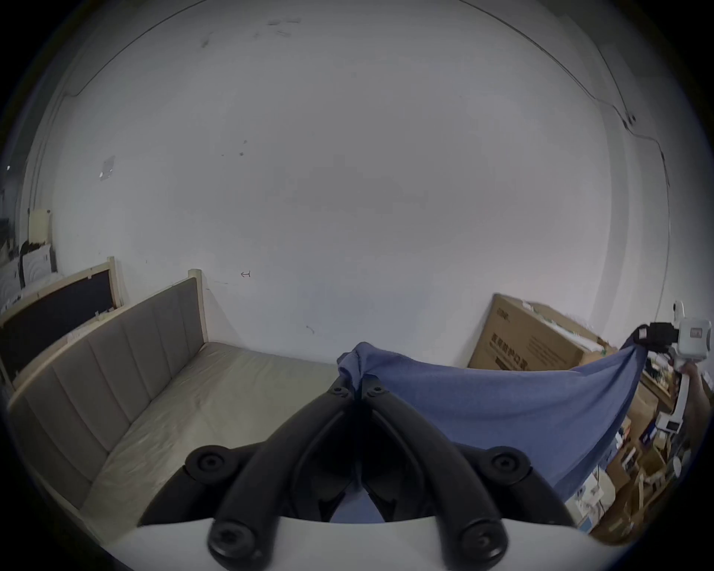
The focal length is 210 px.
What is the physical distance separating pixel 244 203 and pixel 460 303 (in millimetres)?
1119

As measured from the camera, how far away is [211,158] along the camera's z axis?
71.0 centimetres

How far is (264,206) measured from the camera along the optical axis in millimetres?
807

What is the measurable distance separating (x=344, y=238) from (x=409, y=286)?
0.364 m

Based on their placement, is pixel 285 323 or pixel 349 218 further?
pixel 285 323

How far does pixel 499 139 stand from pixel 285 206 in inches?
43.60

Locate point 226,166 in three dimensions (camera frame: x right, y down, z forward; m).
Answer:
(-0.592, -0.543, 0.734)

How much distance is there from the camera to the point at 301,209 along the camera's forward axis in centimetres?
82.3

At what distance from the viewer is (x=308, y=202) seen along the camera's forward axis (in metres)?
0.816

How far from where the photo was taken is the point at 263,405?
2.176 ft

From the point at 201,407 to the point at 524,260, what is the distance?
1658 mm

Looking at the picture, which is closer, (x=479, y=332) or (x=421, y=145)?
(x=421, y=145)

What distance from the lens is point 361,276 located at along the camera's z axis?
918 mm

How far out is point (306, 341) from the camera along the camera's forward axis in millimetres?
997

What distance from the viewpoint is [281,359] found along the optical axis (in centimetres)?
96.2

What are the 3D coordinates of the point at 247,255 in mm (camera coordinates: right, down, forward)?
(-496, -139, 863)
